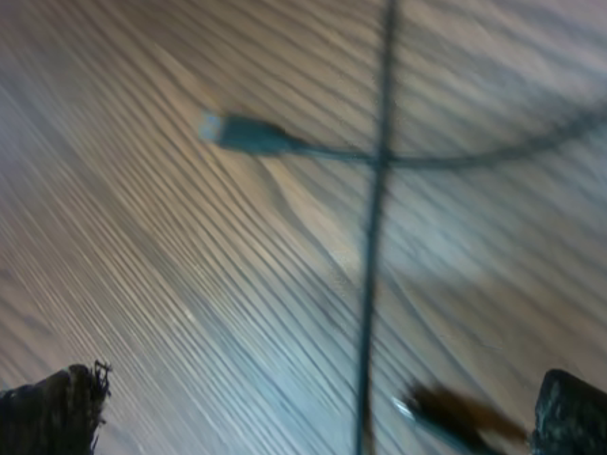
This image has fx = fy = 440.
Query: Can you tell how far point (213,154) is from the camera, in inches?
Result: 7.8 in
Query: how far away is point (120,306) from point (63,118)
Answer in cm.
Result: 10.4 cm
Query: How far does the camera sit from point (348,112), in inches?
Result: 6.7 in
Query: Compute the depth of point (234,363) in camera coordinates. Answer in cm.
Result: 20.0 cm
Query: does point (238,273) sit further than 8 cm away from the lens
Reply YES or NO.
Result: YES
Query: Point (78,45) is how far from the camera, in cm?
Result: 22.9 cm
